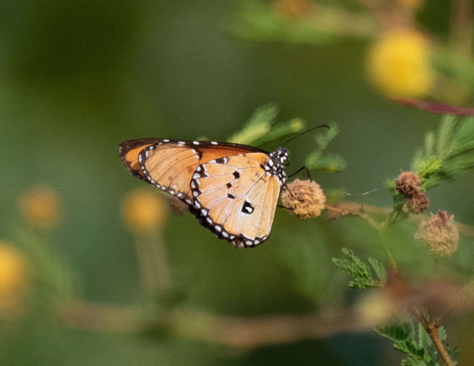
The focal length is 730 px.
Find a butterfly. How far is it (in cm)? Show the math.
Pixel: (214, 182)
Opposite edges: (120, 145), (275, 206)
Size in pixels = √((275 − 120)² + (206 − 145)²) = 167 px
Physical size ≈ 4.2 cm
Depth = focal length × physical size / size in pixels = 730 × 4.2 / 167 = 18.4 cm
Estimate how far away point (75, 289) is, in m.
0.237
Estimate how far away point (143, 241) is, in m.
0.238
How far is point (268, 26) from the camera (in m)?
0.224
